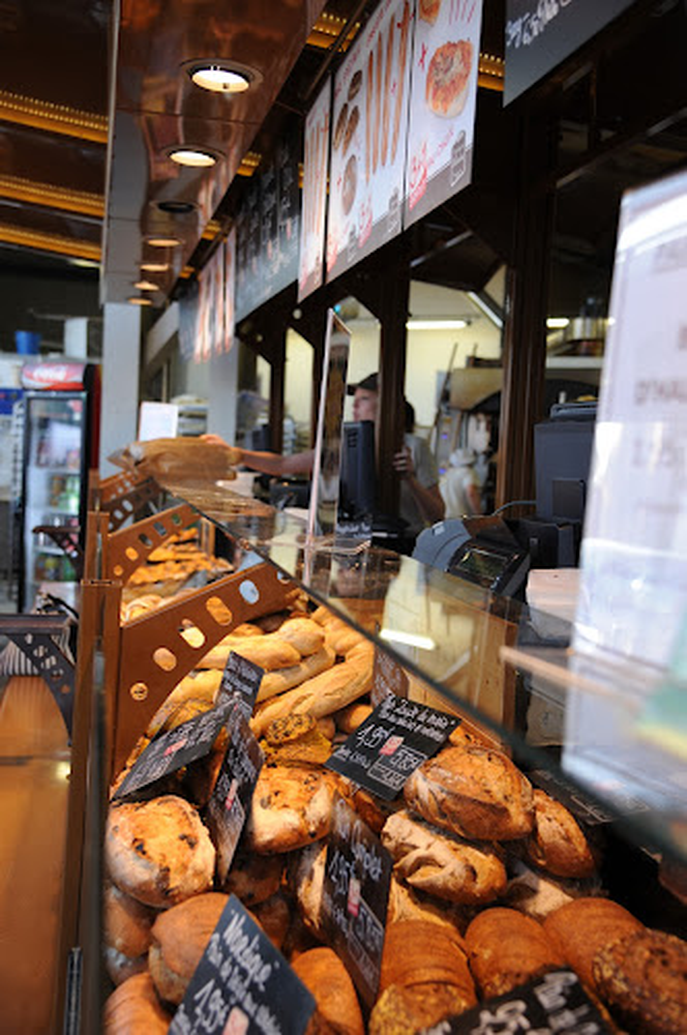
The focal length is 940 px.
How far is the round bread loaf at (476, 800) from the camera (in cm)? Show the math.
Opposite edges: (403, 794), (532, 794)
Real span ≈ 14.2 cm
Span in the image = 532 − 403 = 129 px
Distance from the camera = focal length × real span / span in the image = 940 × 14.2 / 129 = 103.5 cm
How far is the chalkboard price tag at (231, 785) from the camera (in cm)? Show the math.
Opposite edges: (238, 706), (221, 885)
Real span ≈ 20.9 cm
Span in the image = √((238 − 221)² + (885 − 706)²) = 180 px
Distance from the camera = focal length × real span / span in the image = 940 × 20.9 / 180 = 109.1 cm
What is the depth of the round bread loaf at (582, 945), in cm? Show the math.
Opposite edges: (624, 907), (572, 969)
Real span ≈ 7.6 cm
Span in the image = √((624 − 572)² + (969 − 907)²) = 81 px
Distance from the camera = focal length × real span / span in the image = 940 × 7.6 / 81 = 88.2 cm
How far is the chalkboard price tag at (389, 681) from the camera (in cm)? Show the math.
Opposite edges: (378, 649), (374, 708)
Real span ≈ 9.0 cm
Span in the image = √((378 − 374)² + (708 − 649)²) = 59 px
Distance from the camera = focal length × real span / span in the image = 940 × 9.0 / 59 = 143.4 cm
